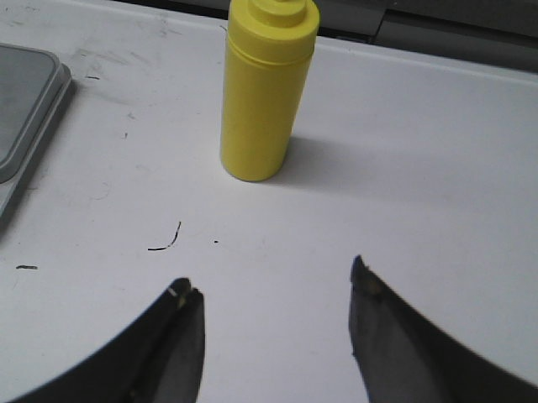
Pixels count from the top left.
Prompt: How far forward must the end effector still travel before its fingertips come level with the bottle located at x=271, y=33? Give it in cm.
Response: 18.0

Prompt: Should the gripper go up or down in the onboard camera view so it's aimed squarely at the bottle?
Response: up

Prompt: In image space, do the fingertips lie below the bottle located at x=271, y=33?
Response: yes

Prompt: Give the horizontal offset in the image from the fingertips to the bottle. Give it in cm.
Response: 0.1 left

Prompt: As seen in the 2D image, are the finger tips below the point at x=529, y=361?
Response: no

